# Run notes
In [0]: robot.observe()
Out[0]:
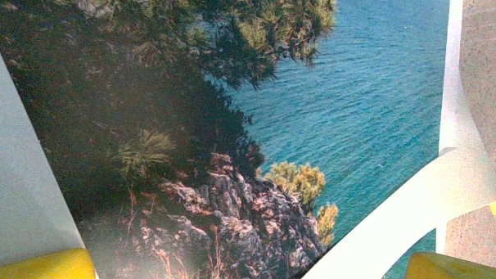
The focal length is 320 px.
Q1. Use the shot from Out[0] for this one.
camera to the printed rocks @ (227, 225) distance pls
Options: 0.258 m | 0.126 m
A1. 0.126 m

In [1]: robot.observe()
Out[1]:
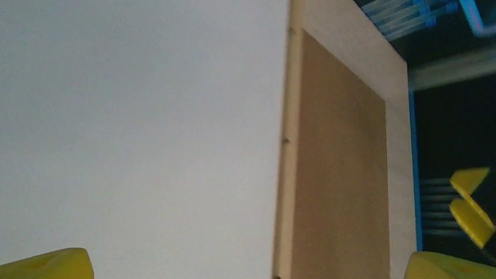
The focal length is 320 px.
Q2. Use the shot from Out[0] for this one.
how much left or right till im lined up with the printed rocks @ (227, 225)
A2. left 0.008 m

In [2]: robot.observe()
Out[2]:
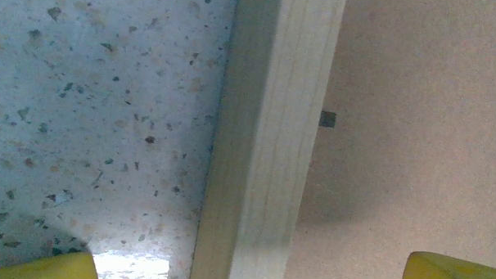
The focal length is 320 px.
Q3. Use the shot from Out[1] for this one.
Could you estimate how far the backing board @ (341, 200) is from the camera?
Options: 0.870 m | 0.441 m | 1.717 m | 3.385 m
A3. 0.441 m

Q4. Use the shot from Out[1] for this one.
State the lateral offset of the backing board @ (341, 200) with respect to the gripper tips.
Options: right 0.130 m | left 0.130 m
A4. right 0.130 m

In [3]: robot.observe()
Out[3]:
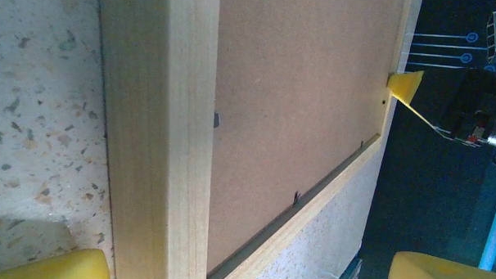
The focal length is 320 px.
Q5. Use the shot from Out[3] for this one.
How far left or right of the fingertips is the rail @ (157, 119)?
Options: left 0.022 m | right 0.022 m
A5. left 0.022 m

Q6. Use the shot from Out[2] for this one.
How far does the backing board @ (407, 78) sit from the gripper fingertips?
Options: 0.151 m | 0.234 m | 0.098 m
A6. 0.098 m

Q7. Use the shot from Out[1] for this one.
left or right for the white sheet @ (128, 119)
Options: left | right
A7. left

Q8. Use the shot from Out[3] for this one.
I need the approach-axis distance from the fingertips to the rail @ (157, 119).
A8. 0.006 m

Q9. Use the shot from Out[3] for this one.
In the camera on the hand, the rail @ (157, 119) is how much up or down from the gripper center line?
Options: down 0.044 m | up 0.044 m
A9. up 0.044 m

